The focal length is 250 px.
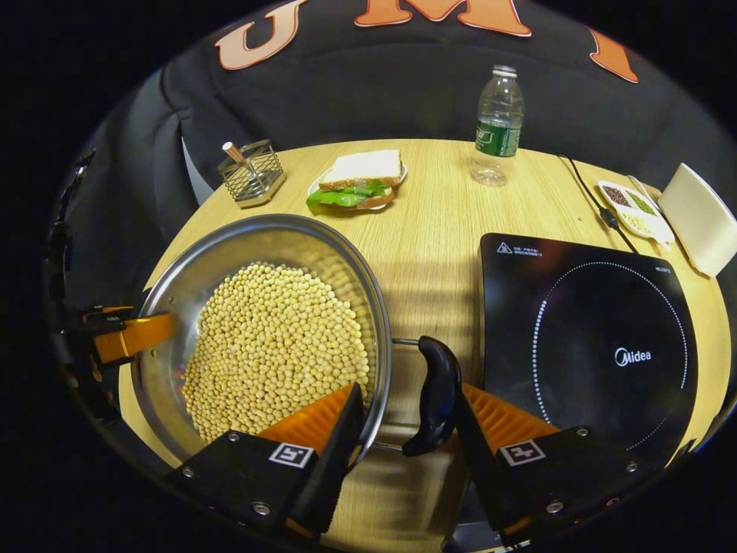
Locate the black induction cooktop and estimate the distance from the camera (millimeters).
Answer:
(586, 346), 116 millimeters

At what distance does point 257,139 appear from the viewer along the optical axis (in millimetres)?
537

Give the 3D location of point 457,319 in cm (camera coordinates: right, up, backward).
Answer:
(7.3, -4.0, -19.0)

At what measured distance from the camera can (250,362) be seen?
0.186m

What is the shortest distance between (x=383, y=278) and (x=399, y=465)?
18.5 cm

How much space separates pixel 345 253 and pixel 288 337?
0.097 meters

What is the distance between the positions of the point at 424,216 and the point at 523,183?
0.620ft

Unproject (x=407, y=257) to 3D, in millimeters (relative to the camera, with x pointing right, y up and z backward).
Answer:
(38, 21, -239)

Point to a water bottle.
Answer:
(498, 127)

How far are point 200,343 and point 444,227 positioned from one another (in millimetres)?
301

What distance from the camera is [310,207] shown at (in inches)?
11.63

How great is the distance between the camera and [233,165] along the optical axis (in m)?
0.299

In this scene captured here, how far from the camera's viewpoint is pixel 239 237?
209mm

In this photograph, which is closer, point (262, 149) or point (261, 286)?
point (261, 286)

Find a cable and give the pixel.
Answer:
(609, 217)

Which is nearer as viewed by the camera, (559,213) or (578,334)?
(578,334)

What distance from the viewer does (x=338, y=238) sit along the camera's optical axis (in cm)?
16.8

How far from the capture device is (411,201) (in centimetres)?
29.5

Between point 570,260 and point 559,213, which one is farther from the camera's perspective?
point 559,213

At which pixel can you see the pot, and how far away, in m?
(233, 253), 0.219 m

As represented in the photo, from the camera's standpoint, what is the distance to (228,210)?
1.247 feet

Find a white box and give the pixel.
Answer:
(702, 219)
